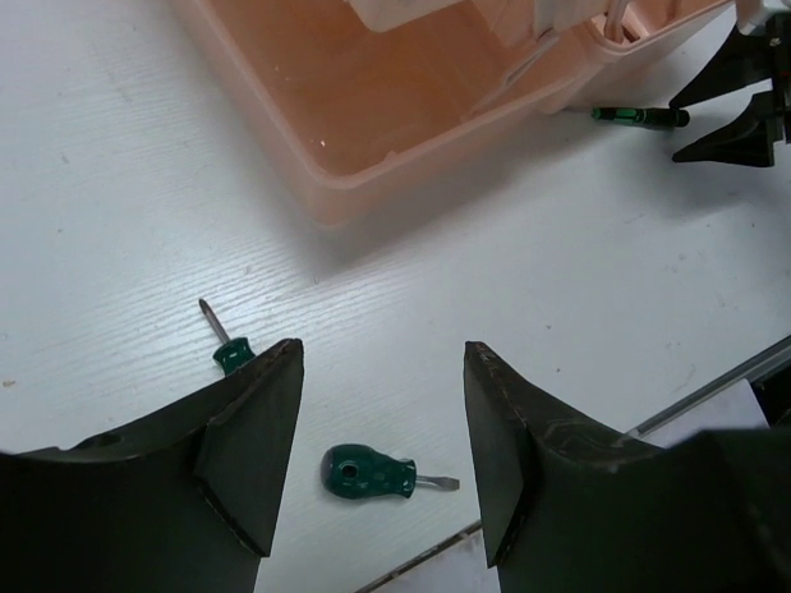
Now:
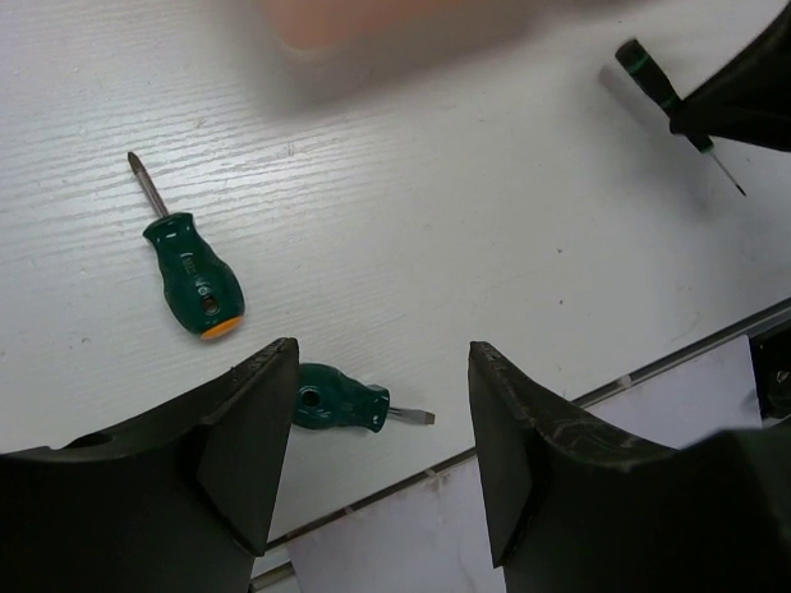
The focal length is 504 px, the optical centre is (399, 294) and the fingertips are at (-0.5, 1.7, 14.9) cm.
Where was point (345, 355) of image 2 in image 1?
[376, 436]
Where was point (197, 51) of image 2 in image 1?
[242, 220]
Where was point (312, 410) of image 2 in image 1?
[353, 482]
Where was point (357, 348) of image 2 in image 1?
[385, 429]
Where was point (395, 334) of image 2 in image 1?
[416, 413]
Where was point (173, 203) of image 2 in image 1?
[232, 332]
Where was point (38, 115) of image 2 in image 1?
[138, 282]
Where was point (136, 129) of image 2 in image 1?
[204, 282]
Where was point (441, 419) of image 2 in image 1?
[464, 484]
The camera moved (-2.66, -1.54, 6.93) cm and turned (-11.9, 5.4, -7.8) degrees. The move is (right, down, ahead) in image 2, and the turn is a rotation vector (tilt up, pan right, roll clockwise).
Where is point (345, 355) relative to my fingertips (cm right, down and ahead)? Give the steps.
Match in image 1: (376, 436)
Lens distortion: small
Without the rotation = (376, 436) rotated by (11.9, -5.4, 7.8) degrees = (318, 321)
Parallax in y = 321 - 355 = -34 px
Pixels from centre = 321 - 294 = 27 px
Depth = (focal length × move down - pixels from centre × move ahead) / parallax = (504 × (-1.54) - 27 × 6.93) / (-34) = (-776.16 - 187.11) / (-34) = -963.27 / (-34) = 28.3 cm
Right of the camera = (x - centre x) × depth / focal length = (345 - 399) × 28.3 / 504 = -3.0 cm
Down from the camera = (y - centre y) × depth / focal length = (355 - 294) × 28.3 / 504 = 3.4 cm
From the fingertips = (right, down, depth) - fingertips = (-3.0, 3.4, 28.3) - (-0.5, 1.7, 14.9) = (-2.5, 1.7, 13.4) cm
Would the fingertips close on that exact spot? no
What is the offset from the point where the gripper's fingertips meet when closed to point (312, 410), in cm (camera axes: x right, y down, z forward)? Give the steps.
Match in image 1: (353, 482)
Lens distortion: small
Without the rotation = (353, 482) rotated by (11.9, -5.4, 7.8) degrees = (291, 361)
Parallax in y = 361 - 410 = -49 px
Pixels from centre = 361 - 294 = 67 px
Depth = (focal length × move down - pixels from centre × move ahead) / parallax = (504 × (-1.54) - 67 × 6.93) / (-49) = (-776.16 - 464.31) / (-49) = -1240.47 / (-49) = 25.3 cm
Right of the camera = (x - centre x) × depth / focal length = (312 - 399) × 25.3 / 504 = -4.4 cm
Down from the camera = (y - centre y) × depth / focal length = (410 - 294) × 25.3 / 504 = 5.8 cm
From the fingertips = (right, down, depth) - fingertips = (-4.4, 5.8, 25.3) - (-0.5, 1.7, 14.9) = (-3.9, 4.1, 10.4) cm
Would the fingertips close on that exact spot? no
